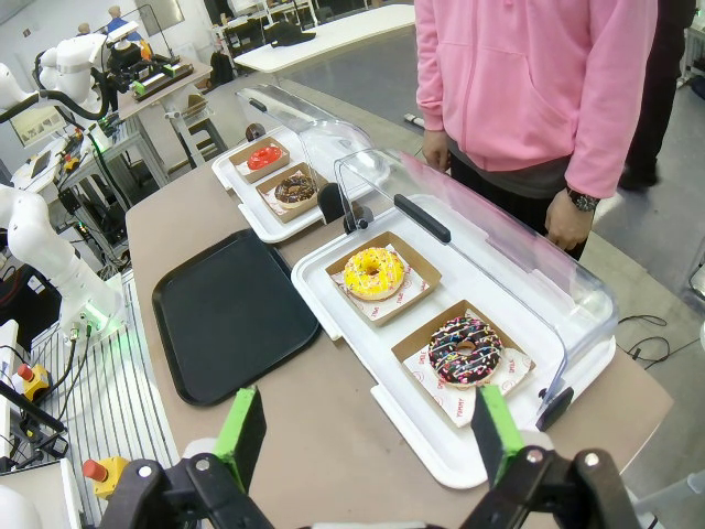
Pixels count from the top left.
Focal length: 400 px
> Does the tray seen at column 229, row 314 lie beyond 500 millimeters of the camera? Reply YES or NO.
YES
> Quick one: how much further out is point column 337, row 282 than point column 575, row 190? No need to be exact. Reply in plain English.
About 119 millimeters further away.
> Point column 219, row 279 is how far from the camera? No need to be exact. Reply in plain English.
It's 735 millimeters away.
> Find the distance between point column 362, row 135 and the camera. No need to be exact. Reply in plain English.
Estimated at 640 millimeters.
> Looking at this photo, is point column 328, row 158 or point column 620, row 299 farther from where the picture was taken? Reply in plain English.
Point column 620, row 299, it's more distant.
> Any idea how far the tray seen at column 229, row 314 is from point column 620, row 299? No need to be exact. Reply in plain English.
I get 1449 millimeters.
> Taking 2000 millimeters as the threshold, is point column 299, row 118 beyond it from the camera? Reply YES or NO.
NO
